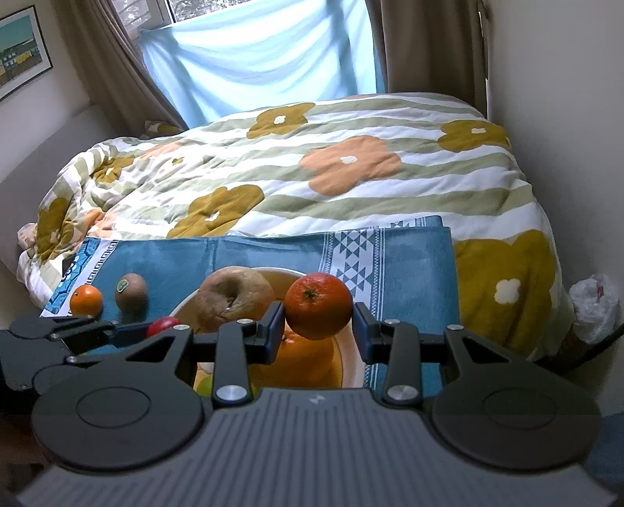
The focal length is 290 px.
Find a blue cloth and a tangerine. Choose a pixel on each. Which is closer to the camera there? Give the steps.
Blue cloth: at (261, 53), depth ~ 129.4 cm
Tangerine: at (317, 303), depth ~ 13.1 cm
Depths: 13.1 < 129.4
Closer: tangerine
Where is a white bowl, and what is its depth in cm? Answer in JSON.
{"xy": [280, 279], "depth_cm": 27.8}
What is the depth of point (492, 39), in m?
0.80
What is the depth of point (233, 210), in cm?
76.4
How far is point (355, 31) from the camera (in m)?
1.17
